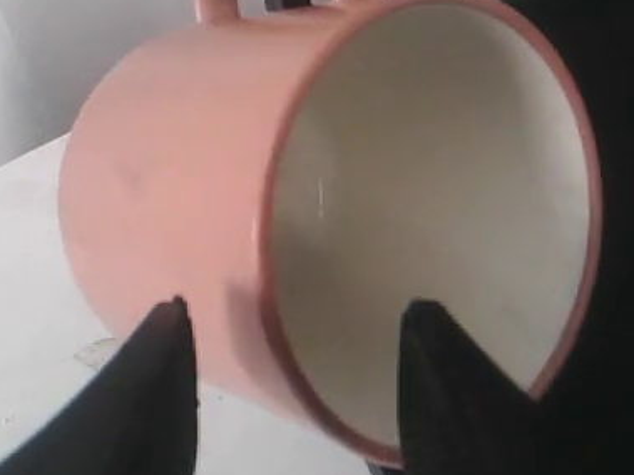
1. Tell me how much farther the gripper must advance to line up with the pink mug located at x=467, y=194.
Roughly 0.068 m.
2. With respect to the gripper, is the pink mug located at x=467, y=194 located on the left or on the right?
Right.
